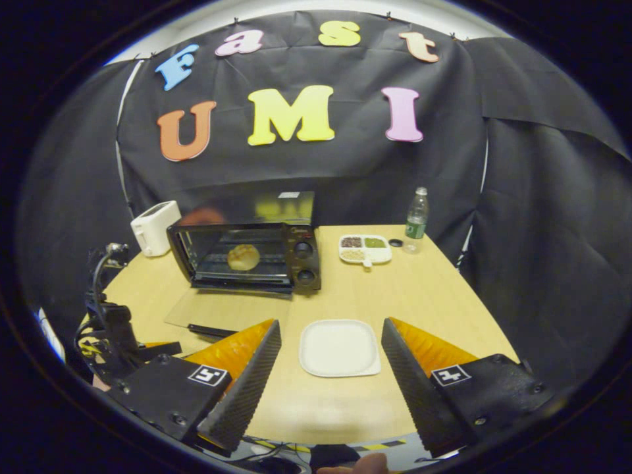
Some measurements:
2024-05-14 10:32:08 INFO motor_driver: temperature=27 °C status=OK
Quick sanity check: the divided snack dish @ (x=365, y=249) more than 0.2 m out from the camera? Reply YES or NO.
YES.
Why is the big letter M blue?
The big letter M is actually yellow, not blue.
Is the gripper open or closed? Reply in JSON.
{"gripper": "open"}
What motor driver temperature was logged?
The logged motor driver temperature was 27 °C.
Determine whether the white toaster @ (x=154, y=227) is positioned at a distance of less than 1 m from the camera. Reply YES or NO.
YES.
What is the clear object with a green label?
It is a plastic bottle.
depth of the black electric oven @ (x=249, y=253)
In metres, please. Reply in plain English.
The camera is 0.512 m from the black electric oven @ (x=249, y=253).
